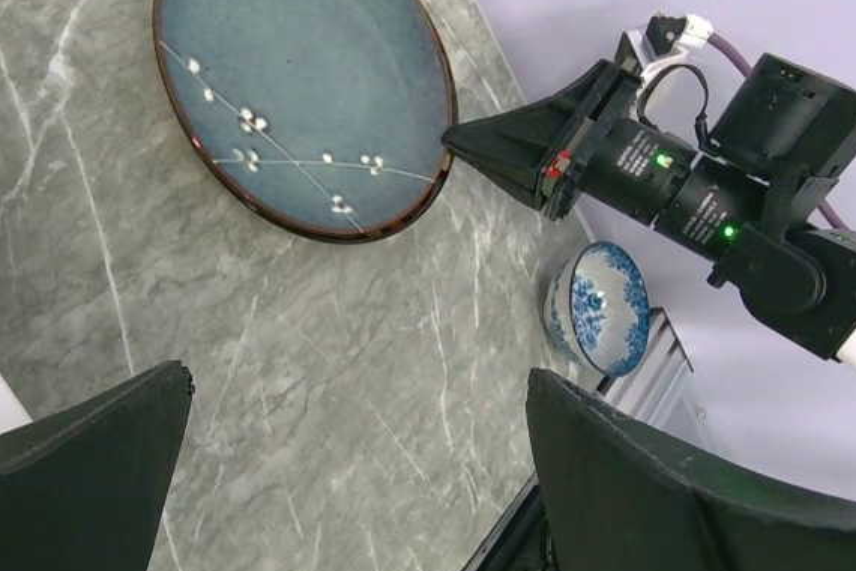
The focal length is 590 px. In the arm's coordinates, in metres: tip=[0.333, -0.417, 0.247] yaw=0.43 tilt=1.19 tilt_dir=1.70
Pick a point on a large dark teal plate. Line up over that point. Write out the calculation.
Large dark teal plate: at (301, 56)
Going straight down, the gripper lands at: (132, 405)
Gap right in the picture: about 0.071 m
Gap up in the picture: about 0.227 m
Picture right, in the arm's axes = (cos(yaw), sin(yaw)) = (cos(0.43), sin(0.43)) = (0.909, 0.417)
Picture up, in the arm's axes = (-sin(yaw), cos(yaw)) = (-0.417, 0.909)
Move = gap right * picture right + gap up * picture up = 0.071 * (0.909, 0.417) + 0.227 * (-0.417, 0.909) = (-0.030, 0.236) m
New position = tip + move = (0.333, -0.417) + (-0.030, 0.236) = (0.303, -0.181) m
Distance to move = sqrt((-0.030)^2 + 0.236^2) = 0.238 m
Lined up to begin with (within 0.02 m)? 0.238 >= 0.02, so no
